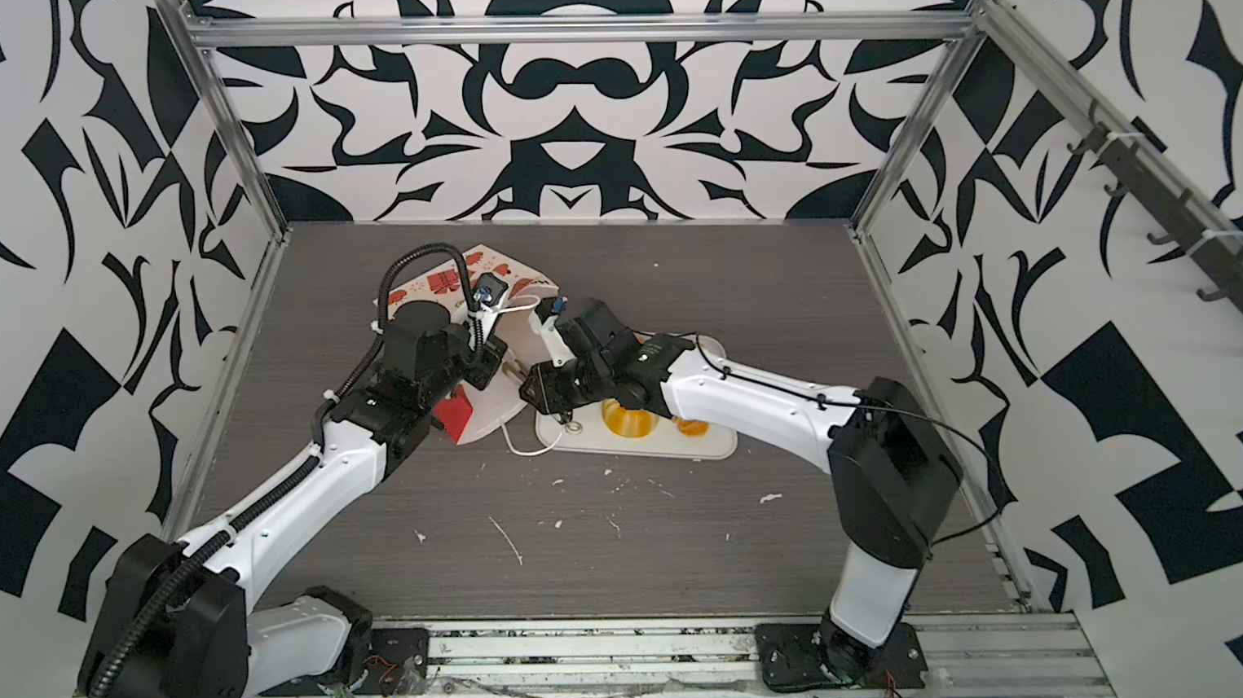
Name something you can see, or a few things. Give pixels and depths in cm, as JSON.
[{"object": "aluminium base rail", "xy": [1045, 658], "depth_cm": 76.9}]
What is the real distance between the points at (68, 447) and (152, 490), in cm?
18.7
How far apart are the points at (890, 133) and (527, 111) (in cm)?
66.3
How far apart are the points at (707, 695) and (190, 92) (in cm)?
114.2
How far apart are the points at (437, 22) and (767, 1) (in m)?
0.508
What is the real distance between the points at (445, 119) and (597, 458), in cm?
63.9
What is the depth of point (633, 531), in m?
0.858
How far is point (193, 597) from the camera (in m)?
0.404
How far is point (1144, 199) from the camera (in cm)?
66.6
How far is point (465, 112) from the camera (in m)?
1.091
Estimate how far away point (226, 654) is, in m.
0.427
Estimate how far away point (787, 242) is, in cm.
125.0
